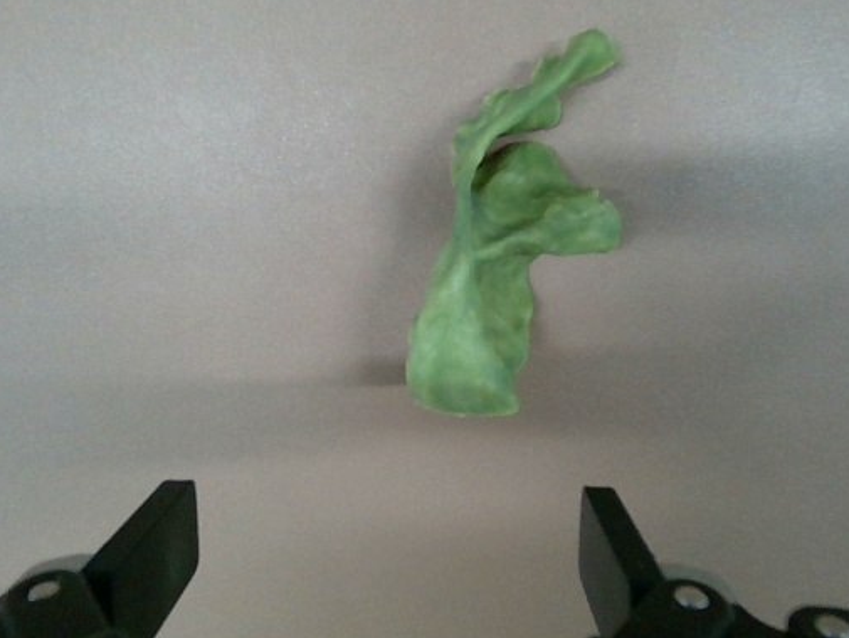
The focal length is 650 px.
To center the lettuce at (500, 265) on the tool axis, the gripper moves 0.04 m right and 0.06 m up.
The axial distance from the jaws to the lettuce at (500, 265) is 0.08 m.
